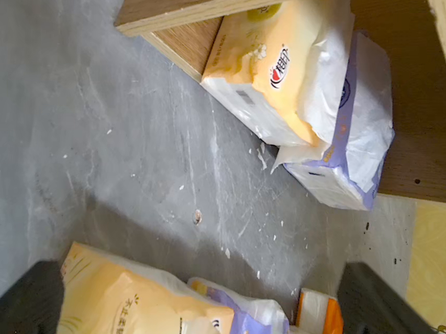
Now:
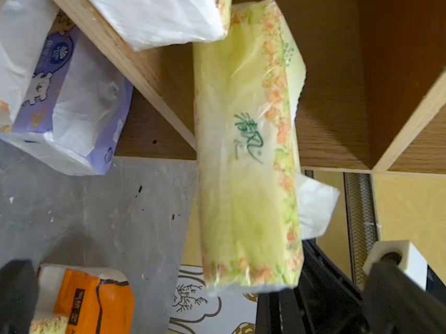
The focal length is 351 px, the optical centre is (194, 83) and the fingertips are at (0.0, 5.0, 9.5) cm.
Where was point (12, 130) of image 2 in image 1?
[306, 163]
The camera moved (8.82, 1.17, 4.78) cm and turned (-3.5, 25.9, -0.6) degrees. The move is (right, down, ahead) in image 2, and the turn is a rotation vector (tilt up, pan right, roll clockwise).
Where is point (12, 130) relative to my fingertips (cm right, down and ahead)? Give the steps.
Same point in image 1: (306, 163)
Lens distortion: small
Without the rotation = (306, 163) rotated by (3.5, -25.9, 0.6) degrees = (142, 138)
Shift in x = 142 - 12 = 130 px
Pixels from centre = 142 - 194 = -52 px
Depth = (focal length × move right - pixels from centre × move ahead) / shift = (351 × 8.82 - (-52) × 4.78) / 130 = (3095.82 - (-248.56)) / 130 = 3344.38 / 130 = 25.7 cm
Right of the camera ≈ -13.3 cm
Down from the camera ≈ 3.2 cm
Offset = (right, down, depth) - fingertips = (-13.3, 3.2, 25.7) - (0.0, 5.0, 9.5) = (-13.3, -1.8, 16.2) cm
Between the fingers? no
